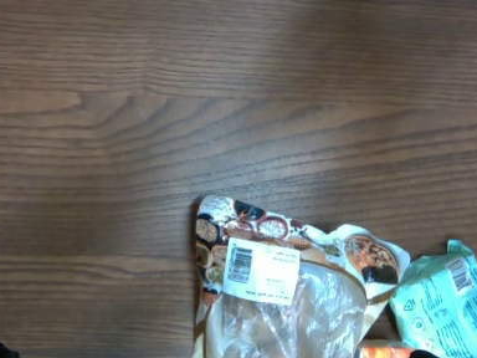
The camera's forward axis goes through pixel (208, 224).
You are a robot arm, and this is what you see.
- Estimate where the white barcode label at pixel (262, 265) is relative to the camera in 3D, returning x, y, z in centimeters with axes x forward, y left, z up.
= (27.0, -3.6, -2.7)
